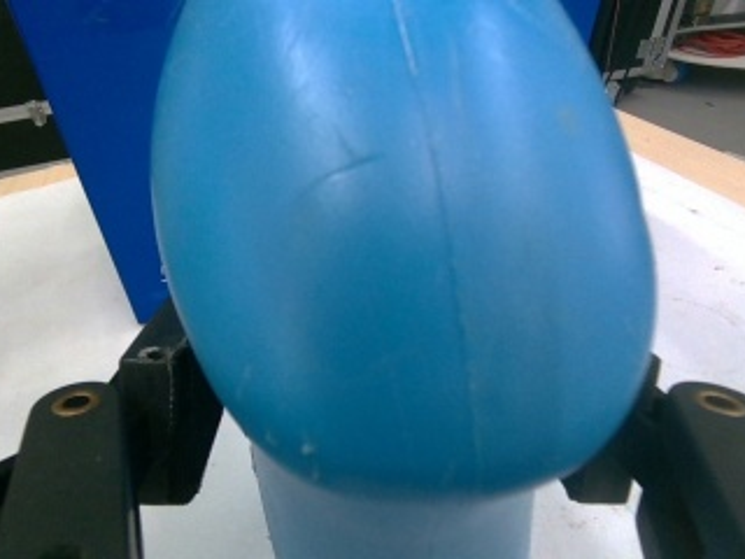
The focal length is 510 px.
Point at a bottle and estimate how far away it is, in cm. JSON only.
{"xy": [401, 222], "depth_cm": 4.8}
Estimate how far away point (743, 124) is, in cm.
190.1
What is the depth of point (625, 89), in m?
2.236
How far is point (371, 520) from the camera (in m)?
0.065
